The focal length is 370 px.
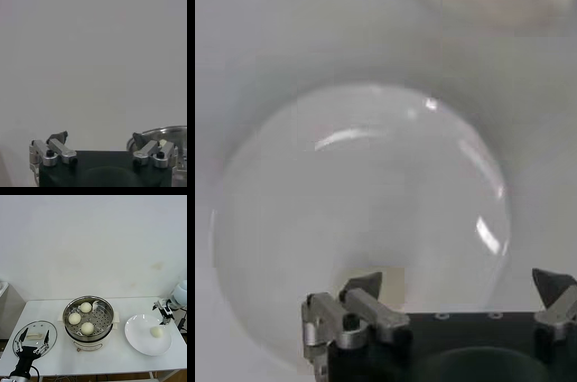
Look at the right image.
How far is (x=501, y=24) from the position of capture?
41.7cm

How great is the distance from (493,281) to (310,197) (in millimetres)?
232

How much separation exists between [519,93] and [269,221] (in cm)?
31.6

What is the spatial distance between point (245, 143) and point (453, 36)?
0.246 meters

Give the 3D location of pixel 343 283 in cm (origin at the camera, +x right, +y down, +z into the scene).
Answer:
(-4.5, 10.0, 41.4)

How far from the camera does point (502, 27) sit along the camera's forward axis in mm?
418

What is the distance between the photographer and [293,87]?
39.0cm

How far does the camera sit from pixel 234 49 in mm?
379

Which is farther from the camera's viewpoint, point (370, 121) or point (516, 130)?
point (516, 130)

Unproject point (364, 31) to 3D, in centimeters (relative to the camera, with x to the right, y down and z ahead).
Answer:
(-2.1, -16.7, 39.6)

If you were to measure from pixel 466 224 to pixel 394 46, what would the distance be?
0.701 feet

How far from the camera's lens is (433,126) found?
1.308ft

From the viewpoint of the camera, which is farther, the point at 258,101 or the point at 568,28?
the point at 568,28

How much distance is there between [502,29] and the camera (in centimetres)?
41.9

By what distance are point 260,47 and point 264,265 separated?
8.48 inches

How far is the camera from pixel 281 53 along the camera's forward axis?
38.6cm

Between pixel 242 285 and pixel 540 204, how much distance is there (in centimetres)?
35.0

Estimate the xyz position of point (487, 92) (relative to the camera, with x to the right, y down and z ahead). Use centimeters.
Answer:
(12.0, -11.6, 42.3)

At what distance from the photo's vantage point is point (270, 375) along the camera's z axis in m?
0.413

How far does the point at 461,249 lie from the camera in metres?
0.428
